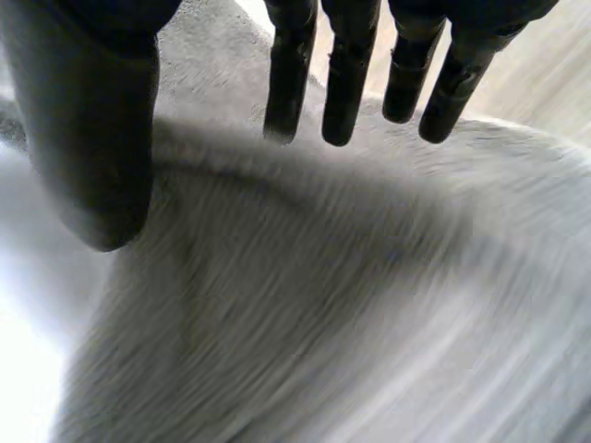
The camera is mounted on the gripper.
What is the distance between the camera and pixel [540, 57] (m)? 0.558
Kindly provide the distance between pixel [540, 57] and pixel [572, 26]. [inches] 2.1
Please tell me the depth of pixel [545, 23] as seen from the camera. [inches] 22.0
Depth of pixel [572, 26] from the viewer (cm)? 53.7
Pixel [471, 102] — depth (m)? 0.615
